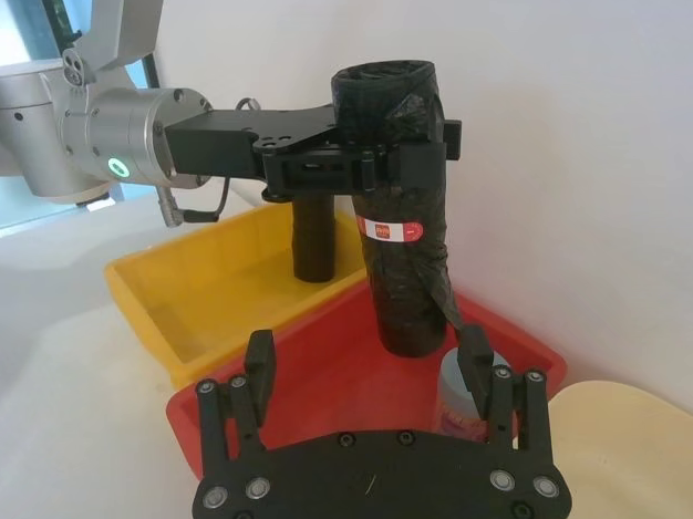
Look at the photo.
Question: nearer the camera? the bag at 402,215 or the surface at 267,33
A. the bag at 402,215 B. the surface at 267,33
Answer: A

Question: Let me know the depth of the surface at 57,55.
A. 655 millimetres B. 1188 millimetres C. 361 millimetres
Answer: B

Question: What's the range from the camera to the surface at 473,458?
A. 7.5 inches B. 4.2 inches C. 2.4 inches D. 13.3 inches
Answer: B

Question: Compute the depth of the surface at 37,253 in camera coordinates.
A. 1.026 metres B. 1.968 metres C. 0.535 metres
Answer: C

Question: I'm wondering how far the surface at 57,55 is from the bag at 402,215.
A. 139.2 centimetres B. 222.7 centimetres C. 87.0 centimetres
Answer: A

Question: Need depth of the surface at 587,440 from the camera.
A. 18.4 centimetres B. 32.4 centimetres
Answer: B

